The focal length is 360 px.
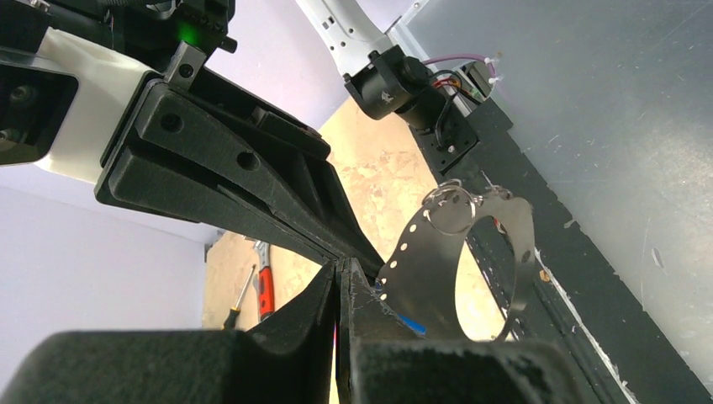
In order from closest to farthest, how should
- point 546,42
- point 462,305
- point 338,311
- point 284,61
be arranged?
point 338,311
point 462,305
point 546,42
point 284,61

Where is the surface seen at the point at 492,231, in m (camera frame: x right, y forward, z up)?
(0.152, 0.420, -0.032)

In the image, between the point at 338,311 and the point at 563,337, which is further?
the point at 563,337

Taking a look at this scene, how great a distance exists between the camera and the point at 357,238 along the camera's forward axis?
17.9 cm

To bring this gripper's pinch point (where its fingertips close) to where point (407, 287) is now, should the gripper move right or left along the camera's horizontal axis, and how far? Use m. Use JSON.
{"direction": "right", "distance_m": 0.029}

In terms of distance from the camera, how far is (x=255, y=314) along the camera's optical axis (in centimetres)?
72.8

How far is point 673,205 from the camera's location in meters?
0.304

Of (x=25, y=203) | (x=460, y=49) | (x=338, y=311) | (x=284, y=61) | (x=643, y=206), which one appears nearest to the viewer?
(x=338, y=311)

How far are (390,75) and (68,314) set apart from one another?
0.806 m

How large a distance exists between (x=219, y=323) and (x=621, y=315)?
2.558 ft

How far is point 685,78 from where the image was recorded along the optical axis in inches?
12.98

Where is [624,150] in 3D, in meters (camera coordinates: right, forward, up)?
(0.254, 0.346, 0.051)

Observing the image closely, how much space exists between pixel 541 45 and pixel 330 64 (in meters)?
0.431

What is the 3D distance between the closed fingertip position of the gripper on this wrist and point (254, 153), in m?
0.062

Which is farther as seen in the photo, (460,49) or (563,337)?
(460,49)

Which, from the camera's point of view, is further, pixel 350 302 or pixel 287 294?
pixel 287 294

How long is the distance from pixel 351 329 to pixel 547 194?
36.6 cm

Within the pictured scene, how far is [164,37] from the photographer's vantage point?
0.771 ft

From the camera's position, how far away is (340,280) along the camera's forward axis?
0.398 ft

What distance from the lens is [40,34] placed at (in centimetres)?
12.9

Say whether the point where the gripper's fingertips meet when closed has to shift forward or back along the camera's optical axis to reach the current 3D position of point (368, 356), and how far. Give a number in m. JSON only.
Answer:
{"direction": "back", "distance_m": 0.115}

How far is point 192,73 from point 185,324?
2.963 feet

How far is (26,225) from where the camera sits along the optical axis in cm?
78.5

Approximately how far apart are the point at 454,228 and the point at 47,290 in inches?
35.88

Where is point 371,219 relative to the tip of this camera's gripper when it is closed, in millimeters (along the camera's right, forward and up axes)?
(24, 434, -1)

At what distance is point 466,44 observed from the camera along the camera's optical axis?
55.8cm

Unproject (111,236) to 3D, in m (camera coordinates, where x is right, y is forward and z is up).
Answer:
(-0.629, 0.906, -0.084)
